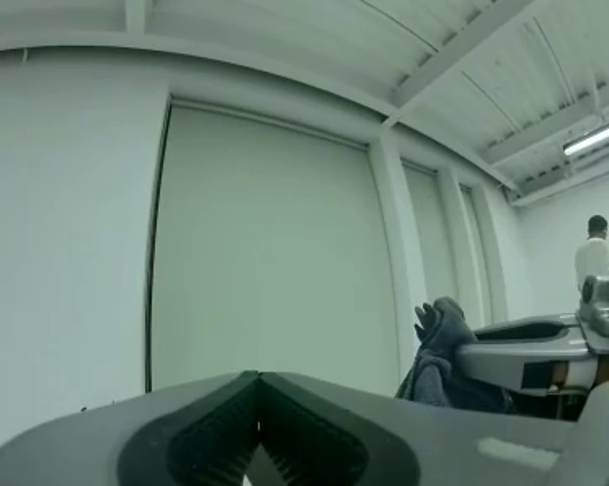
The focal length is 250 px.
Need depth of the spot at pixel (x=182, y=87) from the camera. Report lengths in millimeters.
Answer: Its depth is about 1183 millimeters.
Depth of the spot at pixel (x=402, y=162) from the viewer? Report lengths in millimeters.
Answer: Depth: 2172 millimeters.
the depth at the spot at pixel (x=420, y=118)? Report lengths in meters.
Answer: 1.964 meters from the camera.
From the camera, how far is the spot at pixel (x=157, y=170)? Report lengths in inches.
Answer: Estimated at 39.4 inches.
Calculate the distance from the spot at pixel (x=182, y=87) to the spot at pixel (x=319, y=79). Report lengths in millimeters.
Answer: roughly 838 millimeters
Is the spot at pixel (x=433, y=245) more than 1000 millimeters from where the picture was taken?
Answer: Yep.
